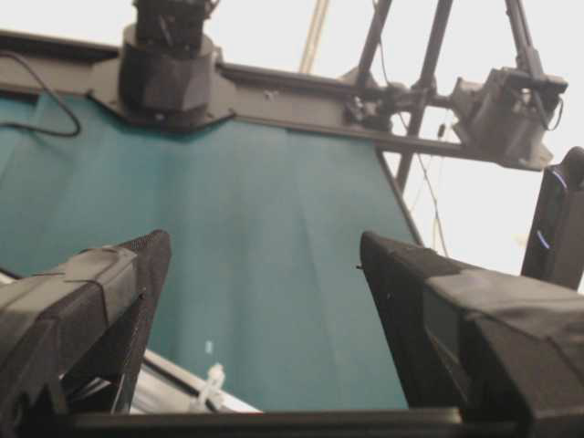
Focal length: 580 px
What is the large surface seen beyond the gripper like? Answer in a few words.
A plain teal sheet-like surface

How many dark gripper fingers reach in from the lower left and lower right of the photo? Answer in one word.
Two

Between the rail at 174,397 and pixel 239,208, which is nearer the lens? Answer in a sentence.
The rail at 174,397 is closest.

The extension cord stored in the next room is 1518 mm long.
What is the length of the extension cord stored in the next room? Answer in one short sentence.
The extension cord is 1518 mm long.

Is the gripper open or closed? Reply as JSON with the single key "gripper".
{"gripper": "open"}

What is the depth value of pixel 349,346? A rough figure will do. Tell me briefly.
Roughly 54 cm.

